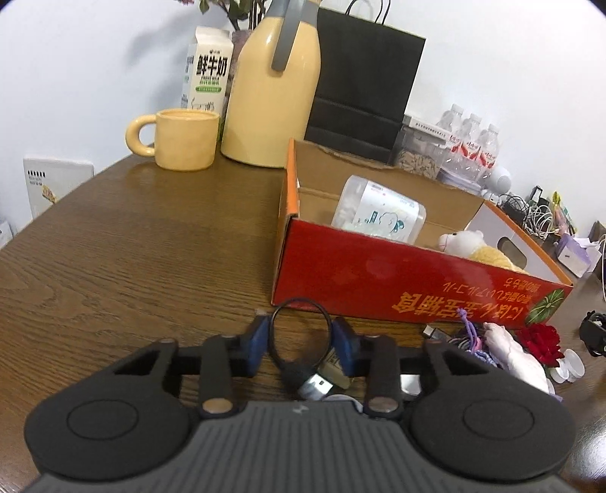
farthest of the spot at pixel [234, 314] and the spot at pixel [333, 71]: The spot at pixel [333, 71].
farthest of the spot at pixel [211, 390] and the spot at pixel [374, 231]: The spot at pixel [374, 231].
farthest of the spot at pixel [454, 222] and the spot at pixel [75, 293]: The spot at pixel [454, 222].
